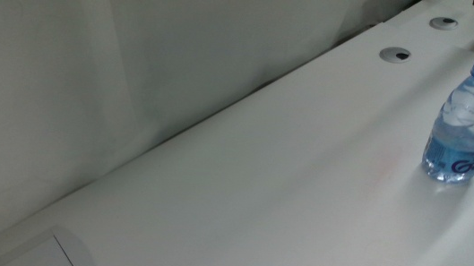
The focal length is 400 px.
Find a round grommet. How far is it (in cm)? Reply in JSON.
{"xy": [394, 54], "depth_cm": 67.8}
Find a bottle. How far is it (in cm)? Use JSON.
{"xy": [453, 148], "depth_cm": 46.4}
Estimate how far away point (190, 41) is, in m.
0.54
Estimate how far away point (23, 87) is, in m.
0.43
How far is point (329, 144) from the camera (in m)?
0.55
